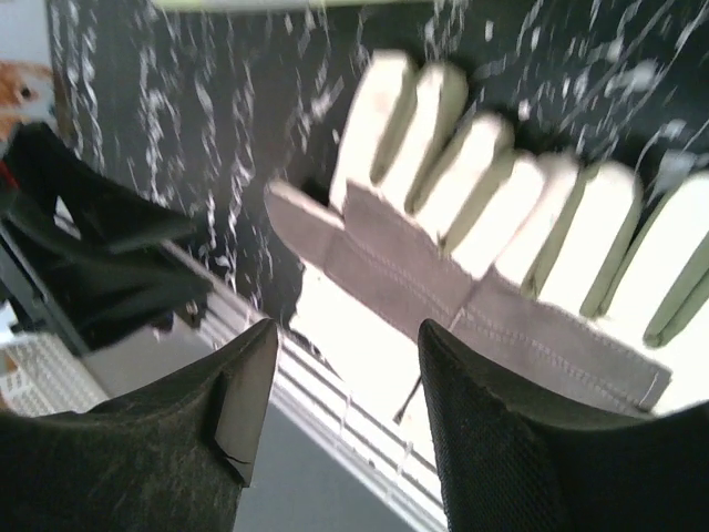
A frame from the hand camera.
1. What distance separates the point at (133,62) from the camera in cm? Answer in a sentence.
Looking through the camera, the point at (133,62) is about 45.1 centimetres away.
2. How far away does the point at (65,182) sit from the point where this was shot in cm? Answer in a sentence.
From the lens, the point at (65,182) is about 28.8 centimetres away.
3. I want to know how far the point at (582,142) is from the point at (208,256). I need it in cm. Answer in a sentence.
Measured point to point, the point at (582,142) and the point at (208,256) are 37.0 centimetres apart.
